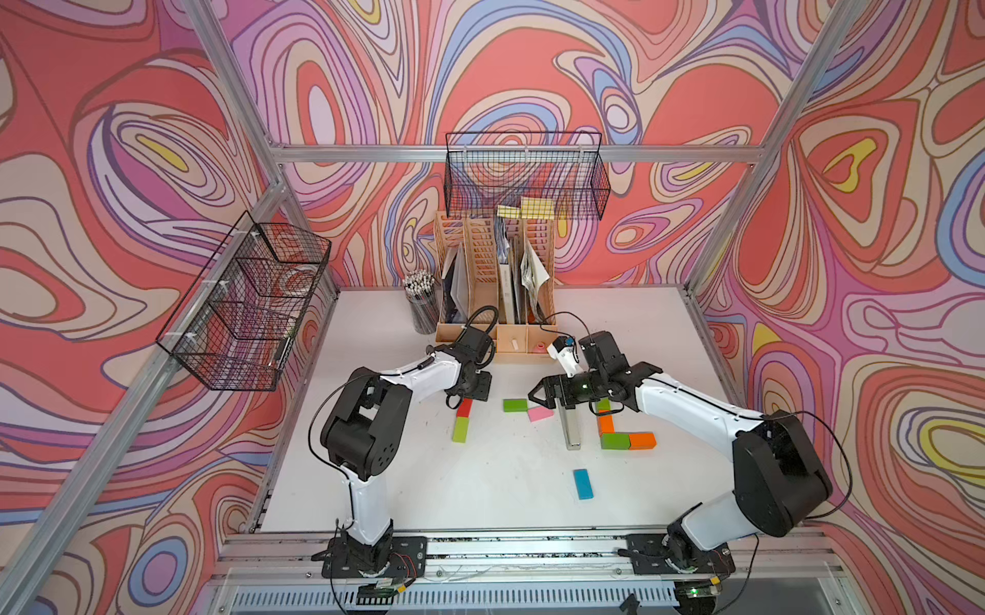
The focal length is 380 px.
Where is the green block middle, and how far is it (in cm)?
(515, 404), 94.8 cm
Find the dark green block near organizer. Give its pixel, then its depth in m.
(609, 442), 0.902 m
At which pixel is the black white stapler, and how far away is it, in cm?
(570, 416), 90.6 cm
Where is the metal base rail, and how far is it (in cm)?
(558, 565), 74.4 cm
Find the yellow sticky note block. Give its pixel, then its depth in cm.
(546, 211), 85.3 cm
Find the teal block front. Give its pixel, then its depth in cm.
(583, 485), 83.2 cm
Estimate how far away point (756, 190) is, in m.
0.97
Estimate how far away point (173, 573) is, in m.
0.65
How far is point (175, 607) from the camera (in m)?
0.65
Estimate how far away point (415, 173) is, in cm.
97.5
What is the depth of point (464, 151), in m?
0.89
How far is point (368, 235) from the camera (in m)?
1.12
